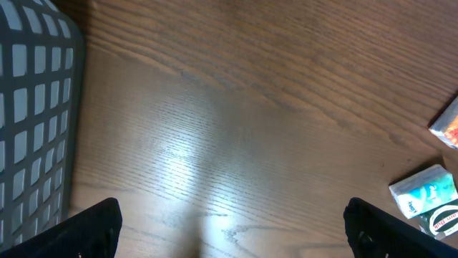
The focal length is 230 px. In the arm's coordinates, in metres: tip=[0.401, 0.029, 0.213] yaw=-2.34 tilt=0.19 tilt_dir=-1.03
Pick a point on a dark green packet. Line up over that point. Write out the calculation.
Dark green packet: pixel (438, 221)
Going straight down, the gripper lands at: (221, 110)
Gap right in the image ≈ 0.328 m
Gap up in the image ≈ -0.164 m
Image right, in the arm's axes = (cos(yaw), sin(yaw)) = (cos(-2.34), sin(-2.34)) = (-0.696, -0.718)
Image up, in the arm's axes = (-sin(yaw), cos(yaw)) = (0.718, -0.696)
Move = gap right × image right + gap up × image up = 0.328 × (-0.696, -0.718) + (-0.164) × (0.718, -0.696) = (-0.346, -0.121) m
Target = tip + move = (0.401, 0.029) + (-0.346, -0.121) = (0.055, -0.092) m
Distance to move = √((-0.346)² + (-0.121)²) = 0.367 m
Already lined up (within 0.02 m)? 0.367 ≥ 0.02, so no
